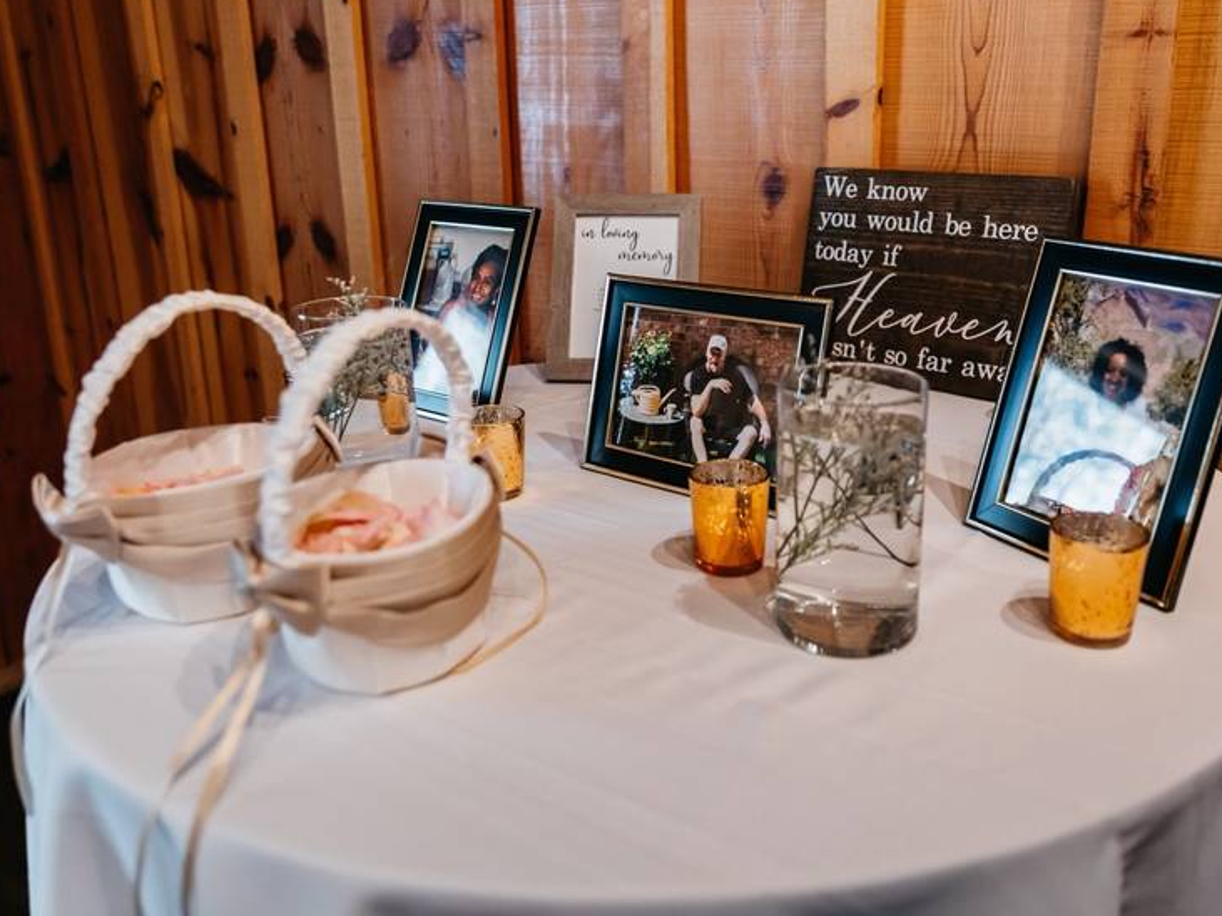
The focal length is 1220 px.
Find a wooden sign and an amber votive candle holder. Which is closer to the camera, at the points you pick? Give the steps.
Wooden sign: pixel (933, 266), depth ≈ 122.1 cm
Amber votive candle holder: pixel (1095, 575), depth ≈ 74.6 cm
Depths: 74.6 < 122.1
Closer: amber votive candle holder
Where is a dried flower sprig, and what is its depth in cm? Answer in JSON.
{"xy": [848, 475], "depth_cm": 76.0}
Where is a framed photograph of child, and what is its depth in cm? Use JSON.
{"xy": [1117, 398], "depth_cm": 85.1}
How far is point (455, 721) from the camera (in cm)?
67.7
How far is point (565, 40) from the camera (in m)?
1.49
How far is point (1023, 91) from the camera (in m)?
1.21
